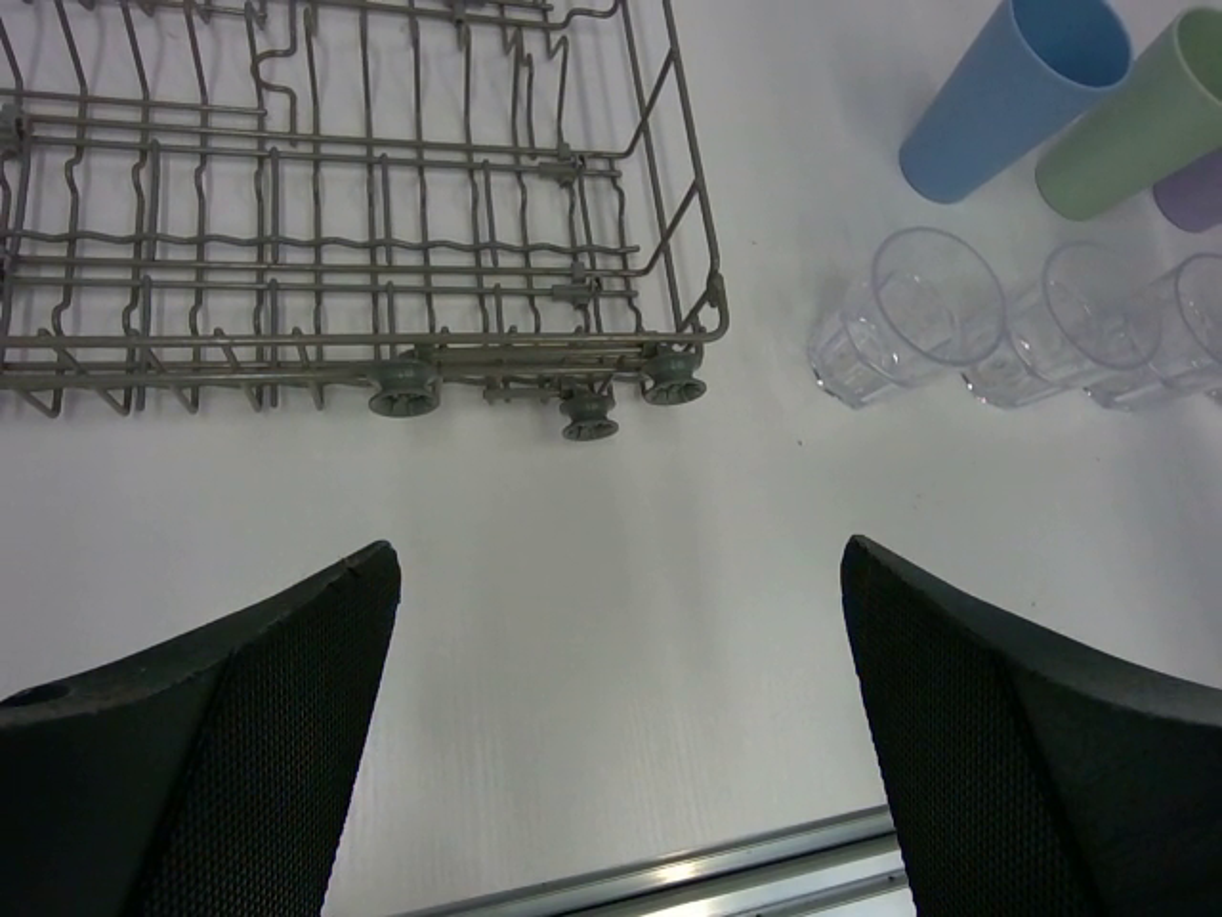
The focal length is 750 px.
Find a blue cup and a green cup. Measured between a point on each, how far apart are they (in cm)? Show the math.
Blue cup: pixel (978, 109), depth ~ 45.9 cm
Green cup: pixel (1159, 123), depth ~ 47.3 cm
Gap in the image plane ~ 12.3 cm
Depth gap = 47.3 - 45.9 = 1.4 cm
Straight-line distance = sqrt(gap in the image plane**2 + depth gap**2) = sqrt(12.3**2 + 1.4**2) = 12.4 cm
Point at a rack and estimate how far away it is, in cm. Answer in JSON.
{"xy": [277, 201], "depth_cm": 40.7}
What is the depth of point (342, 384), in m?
0.380
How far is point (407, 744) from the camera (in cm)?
34.8
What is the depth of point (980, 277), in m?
0.414
